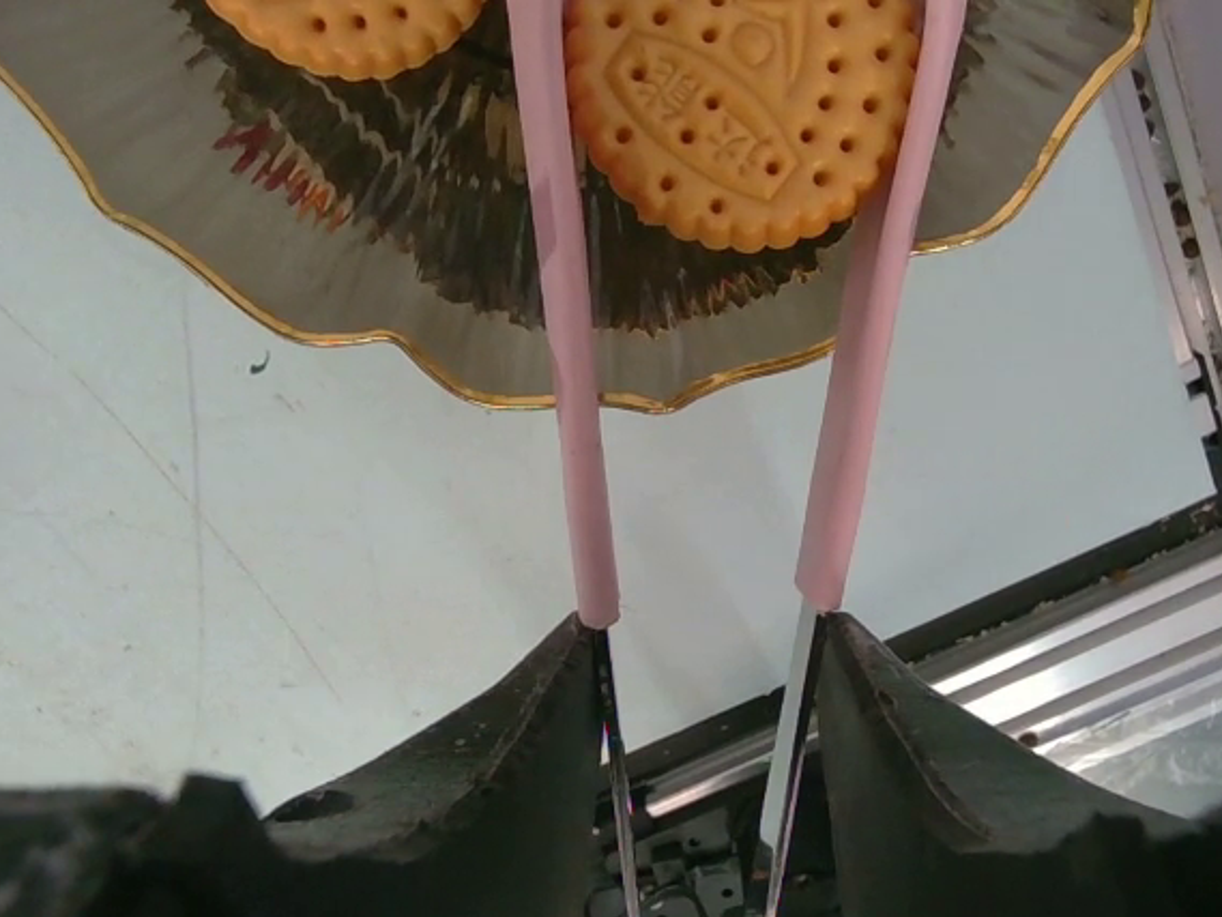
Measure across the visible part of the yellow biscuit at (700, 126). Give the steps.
Physical span ≈ 4.0 cm
Edges: (576, 126), (903, 126)
Apparent span = 903 - 576 = 327 px
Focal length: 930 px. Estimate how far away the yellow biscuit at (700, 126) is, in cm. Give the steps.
Depth = focal length × physical span / apparent span = 930 × 4.0 / 327 = 11.4 cm
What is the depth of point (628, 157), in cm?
11.3
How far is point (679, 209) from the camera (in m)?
0.114
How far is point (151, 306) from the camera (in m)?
0.383
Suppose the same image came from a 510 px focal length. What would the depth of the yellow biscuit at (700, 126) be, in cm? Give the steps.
Depth = focal length × physical span / apparent span = 510 × 4.0 / 327 = 6.2 cm
